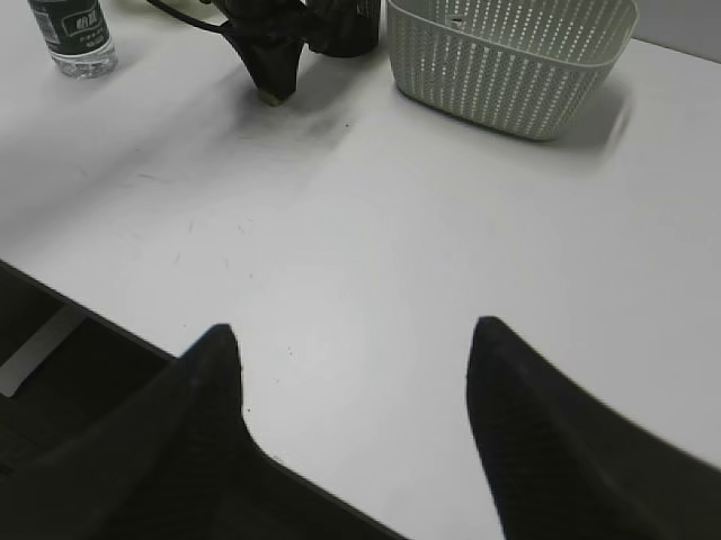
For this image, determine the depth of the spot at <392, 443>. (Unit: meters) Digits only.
0.336
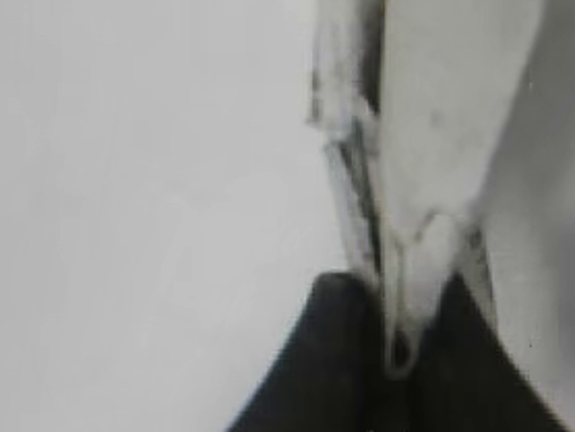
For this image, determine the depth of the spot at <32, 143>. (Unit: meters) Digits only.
0.180
